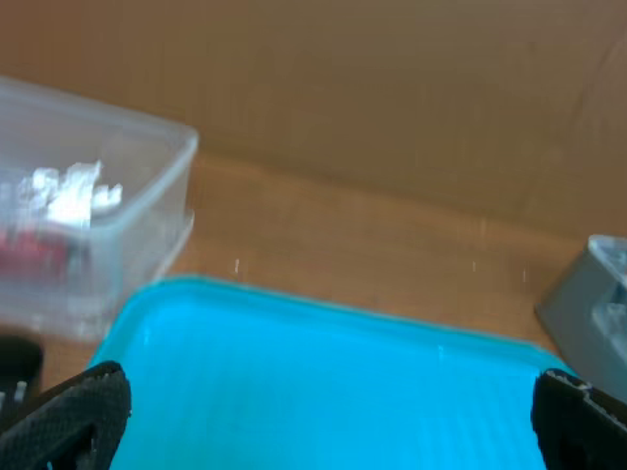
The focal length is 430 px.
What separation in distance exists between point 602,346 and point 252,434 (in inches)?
13.17

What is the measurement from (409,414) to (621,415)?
0.29m

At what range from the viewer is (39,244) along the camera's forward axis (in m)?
0.31

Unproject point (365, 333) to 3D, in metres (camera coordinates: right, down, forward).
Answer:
(0.048, 0.092, 0.393)

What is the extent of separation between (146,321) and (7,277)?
4.48 inches

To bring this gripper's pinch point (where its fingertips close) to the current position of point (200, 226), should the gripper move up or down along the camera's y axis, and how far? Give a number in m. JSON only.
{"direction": "up", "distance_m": 0.043}

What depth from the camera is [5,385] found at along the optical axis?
286 millimetres

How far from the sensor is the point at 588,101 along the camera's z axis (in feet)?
1.81

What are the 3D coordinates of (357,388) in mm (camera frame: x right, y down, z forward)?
(36, 125, 343)

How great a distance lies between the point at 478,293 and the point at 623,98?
0.34 metres

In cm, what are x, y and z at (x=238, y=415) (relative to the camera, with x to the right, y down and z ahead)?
(-5.3, 12.9, 30.3)

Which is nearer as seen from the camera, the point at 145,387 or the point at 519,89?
the point at 145,387

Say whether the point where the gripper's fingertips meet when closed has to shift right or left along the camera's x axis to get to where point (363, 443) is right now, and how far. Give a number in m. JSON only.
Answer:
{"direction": "right", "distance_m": 0.033}

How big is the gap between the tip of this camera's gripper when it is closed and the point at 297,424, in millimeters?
236

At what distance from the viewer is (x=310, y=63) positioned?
1.799ft

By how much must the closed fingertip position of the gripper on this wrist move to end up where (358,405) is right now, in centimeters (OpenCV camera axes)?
(3.2, 10.0, 23.6)

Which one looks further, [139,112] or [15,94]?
[139,112]

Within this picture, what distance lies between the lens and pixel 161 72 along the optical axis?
568 millimetres

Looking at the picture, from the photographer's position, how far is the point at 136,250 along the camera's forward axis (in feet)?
1.14

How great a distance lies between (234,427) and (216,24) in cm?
46.4

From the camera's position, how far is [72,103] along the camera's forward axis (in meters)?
0.42

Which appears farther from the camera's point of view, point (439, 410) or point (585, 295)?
point (585, 295)

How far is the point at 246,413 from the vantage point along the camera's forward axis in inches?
12.03

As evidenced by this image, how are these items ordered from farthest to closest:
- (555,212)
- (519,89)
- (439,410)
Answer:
(555,212) → (519,89) → (439,410)

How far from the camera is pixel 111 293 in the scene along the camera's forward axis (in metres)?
0.35

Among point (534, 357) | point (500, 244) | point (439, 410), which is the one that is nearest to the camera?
point (439, 410)

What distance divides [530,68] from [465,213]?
0.22 meters
